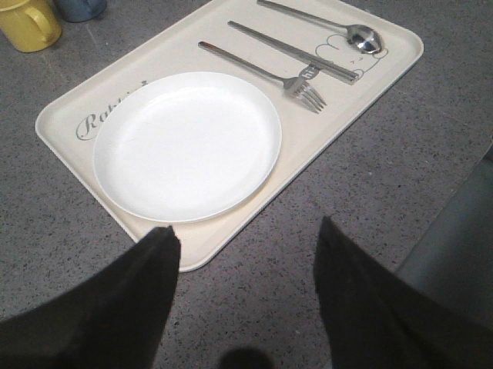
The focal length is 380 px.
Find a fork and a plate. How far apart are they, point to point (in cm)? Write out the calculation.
Fork: at (298, 88), depth ≈ 39.8 cm
Plate: at (187, 147), depth ≈ 38.0 cm
Offset across the image ≈ 13.0 cm
Depth offset = 39.8 - 38.0 = 1.8 cm
Total distance = sqrt(offset across the image^2 + depth offset^2) = sqrt(13.0^2 + 1.8^2) = 13.1 cm
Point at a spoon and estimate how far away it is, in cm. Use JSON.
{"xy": [363, 38], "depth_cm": 44.3}
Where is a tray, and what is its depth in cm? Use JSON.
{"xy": [69, 123], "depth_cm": 41.9}
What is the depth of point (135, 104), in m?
0.41
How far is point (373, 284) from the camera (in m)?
0.08
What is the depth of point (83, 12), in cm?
52.2
